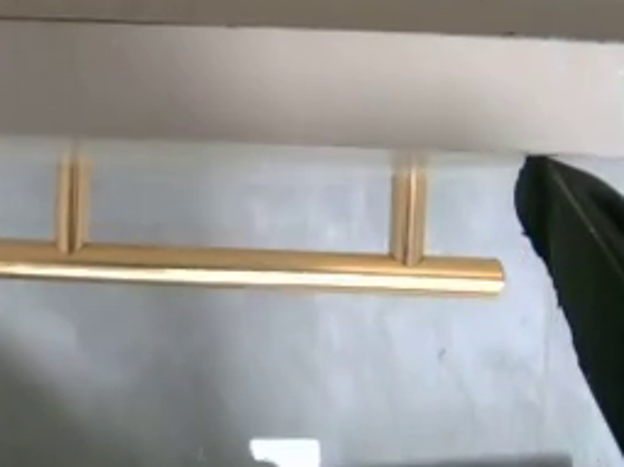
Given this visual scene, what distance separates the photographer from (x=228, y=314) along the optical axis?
69.2 cm

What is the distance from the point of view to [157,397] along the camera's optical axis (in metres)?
0.69

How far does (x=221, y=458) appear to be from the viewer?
0.70 meters

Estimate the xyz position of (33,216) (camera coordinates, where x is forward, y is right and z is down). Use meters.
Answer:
(0.664, -0.243, -0.014)

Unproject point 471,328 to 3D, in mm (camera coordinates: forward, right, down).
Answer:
(732, 133, 82)

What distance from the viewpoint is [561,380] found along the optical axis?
757 millimetres

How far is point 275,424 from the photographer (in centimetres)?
71.1

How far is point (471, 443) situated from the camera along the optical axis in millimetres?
745

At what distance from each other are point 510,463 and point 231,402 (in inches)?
9.94

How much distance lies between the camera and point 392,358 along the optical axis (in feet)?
2.37

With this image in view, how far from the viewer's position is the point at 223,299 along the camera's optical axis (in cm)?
68.7

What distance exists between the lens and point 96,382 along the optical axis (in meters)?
0.68

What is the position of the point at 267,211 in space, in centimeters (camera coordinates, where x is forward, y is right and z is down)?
(69.4, -4.1, -1.9)
